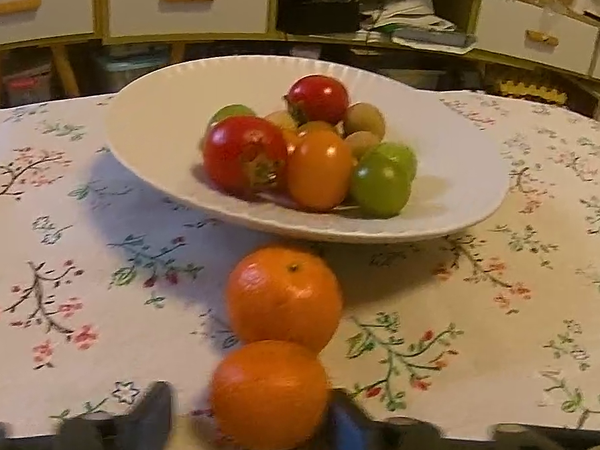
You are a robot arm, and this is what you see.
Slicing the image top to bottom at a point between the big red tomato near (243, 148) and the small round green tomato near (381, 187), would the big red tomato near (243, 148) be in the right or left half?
Left
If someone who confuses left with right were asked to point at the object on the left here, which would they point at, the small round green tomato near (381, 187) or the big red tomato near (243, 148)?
The small round green tomato
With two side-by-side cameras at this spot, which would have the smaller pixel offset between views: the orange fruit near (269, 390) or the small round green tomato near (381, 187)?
The small round green tomato
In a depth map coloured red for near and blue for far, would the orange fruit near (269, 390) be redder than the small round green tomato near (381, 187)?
Yes
